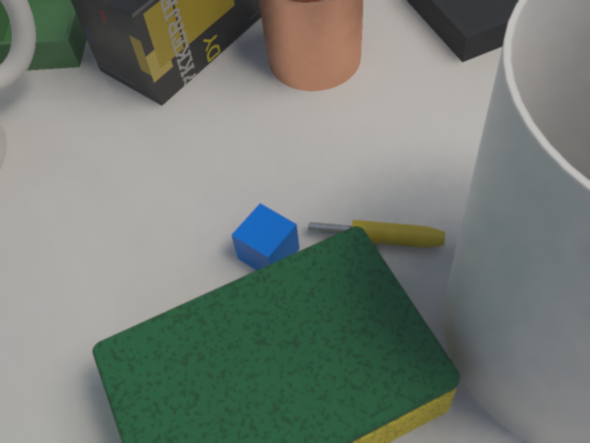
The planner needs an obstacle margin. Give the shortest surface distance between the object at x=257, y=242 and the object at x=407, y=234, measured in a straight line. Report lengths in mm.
7 mm
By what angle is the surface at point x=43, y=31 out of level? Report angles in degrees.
0 degrees
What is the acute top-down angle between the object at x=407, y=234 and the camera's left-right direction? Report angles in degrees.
9 degrees
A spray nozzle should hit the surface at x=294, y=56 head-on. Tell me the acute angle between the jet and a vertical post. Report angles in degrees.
89 degrees
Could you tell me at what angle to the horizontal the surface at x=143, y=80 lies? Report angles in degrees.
90 degrees
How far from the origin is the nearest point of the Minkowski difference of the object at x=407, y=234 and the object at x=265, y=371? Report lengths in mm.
9 mm
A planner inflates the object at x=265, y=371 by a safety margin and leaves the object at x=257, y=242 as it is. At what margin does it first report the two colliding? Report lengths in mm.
9 mm
